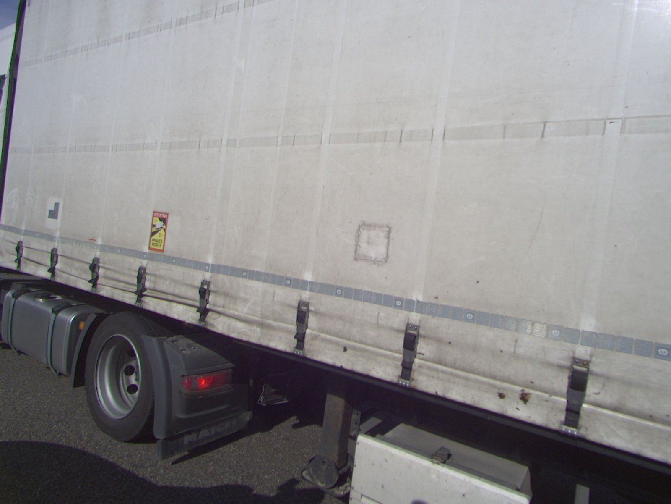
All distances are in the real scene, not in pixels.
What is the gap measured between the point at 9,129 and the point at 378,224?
4843 millimetres

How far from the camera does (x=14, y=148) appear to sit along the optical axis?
4.21m

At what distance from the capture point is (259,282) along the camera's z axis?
2.31 meters

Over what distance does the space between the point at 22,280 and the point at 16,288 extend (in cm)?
13

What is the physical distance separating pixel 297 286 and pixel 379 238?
1.60 feet

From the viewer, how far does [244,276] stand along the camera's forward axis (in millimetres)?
2360

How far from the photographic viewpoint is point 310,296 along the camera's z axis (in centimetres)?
222

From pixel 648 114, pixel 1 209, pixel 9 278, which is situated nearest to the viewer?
pixel 648 114

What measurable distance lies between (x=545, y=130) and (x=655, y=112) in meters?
0.38

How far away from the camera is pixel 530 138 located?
1505 millimetres

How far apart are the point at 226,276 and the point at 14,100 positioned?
4222mm

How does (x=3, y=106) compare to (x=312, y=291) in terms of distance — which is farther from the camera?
(x=3, y=106)

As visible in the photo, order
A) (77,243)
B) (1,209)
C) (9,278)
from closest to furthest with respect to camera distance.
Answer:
1. (77,243)
2. (9,278)
3. (1,209)

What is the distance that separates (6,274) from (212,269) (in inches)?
132

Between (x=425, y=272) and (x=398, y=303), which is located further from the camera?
(x=398, y=303)

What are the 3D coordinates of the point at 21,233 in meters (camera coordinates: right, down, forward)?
(-3.00, -0.17, 4.14)

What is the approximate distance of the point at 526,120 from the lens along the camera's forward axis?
148cm

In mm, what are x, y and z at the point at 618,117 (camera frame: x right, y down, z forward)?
(921, -420, 1309)

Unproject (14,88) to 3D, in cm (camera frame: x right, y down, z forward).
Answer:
(-347, -170, 474)

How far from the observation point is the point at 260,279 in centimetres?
224

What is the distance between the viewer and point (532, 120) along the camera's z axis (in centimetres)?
148

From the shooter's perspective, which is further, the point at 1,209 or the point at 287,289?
the point at 1,209

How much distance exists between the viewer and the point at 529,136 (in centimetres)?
161
